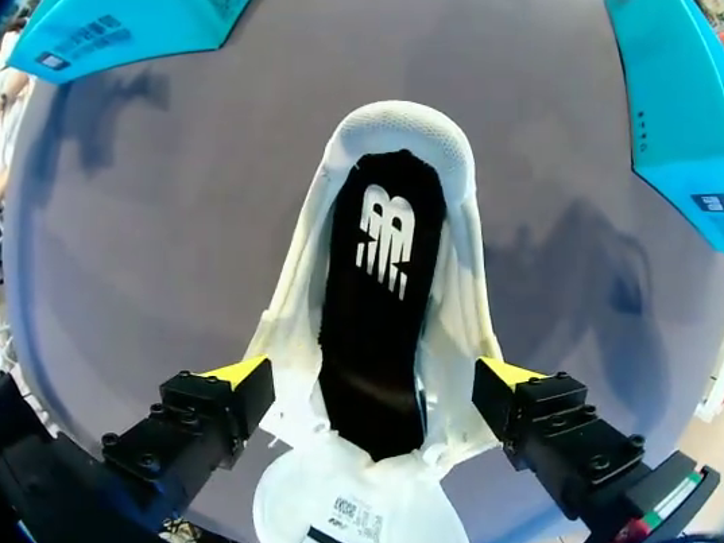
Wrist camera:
which is nearer, the spot at pixel (221,348) or the spot at pixel (268,100)
Return JSON.
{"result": "spot at pixel (268,100)"}

Please tell me the depth of the spot at pixel (517,59) as seen from the camera. [millimetres] Return JSON.
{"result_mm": 164}

What's the depth to the spot at pixel (506,222), in millimetres? Return JSON.
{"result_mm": 187}

Estimate the distance from the camera to the spot at pixel (159,196). [millimetres] Return JSON.
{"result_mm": 186}

What's the camera depth reading for the spot at pixel (312,128), in millimetres? Return JSON.
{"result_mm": 178}

Less than 290 millimetres between the lens and the spot at pixel (517,315)? Return JSON.
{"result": true}

